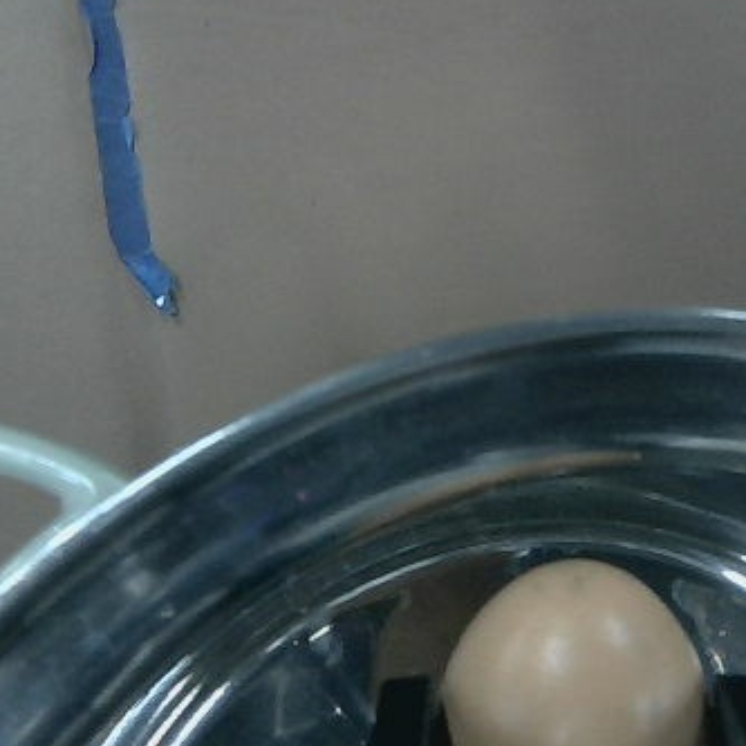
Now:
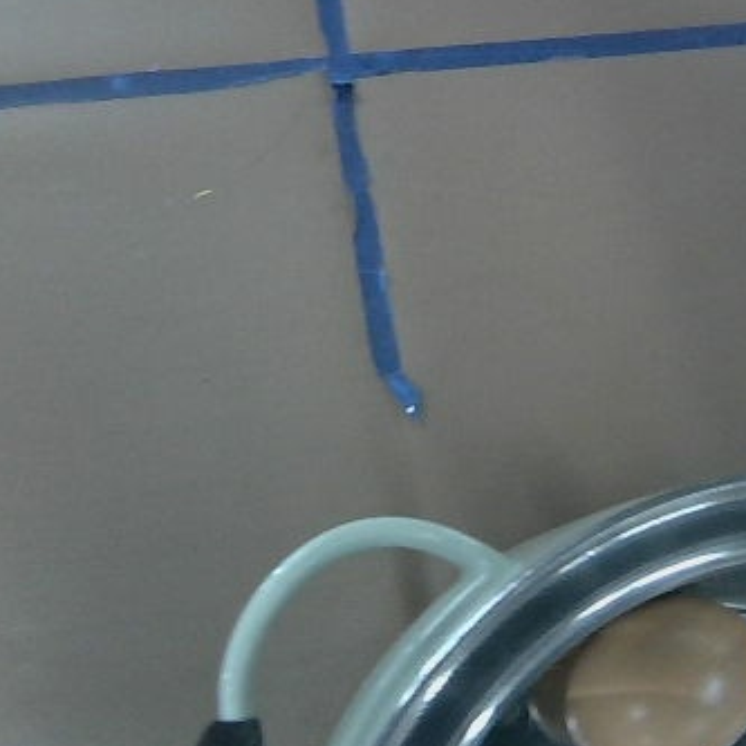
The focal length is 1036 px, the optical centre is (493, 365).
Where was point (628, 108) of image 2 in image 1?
out of view
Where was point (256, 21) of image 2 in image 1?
out of view
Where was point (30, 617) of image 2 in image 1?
out of view
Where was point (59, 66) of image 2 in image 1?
out of view
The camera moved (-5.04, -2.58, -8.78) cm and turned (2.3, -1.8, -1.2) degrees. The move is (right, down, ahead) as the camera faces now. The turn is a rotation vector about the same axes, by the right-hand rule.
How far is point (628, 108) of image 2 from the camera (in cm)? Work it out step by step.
Match in image 1: out of view, so can't triangulate
Estimated depth ~ 40.4 cm
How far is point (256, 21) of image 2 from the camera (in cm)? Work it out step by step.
Match in image 1: out of view, so can't triangulate
Estimated depth ~ 39.3 cm
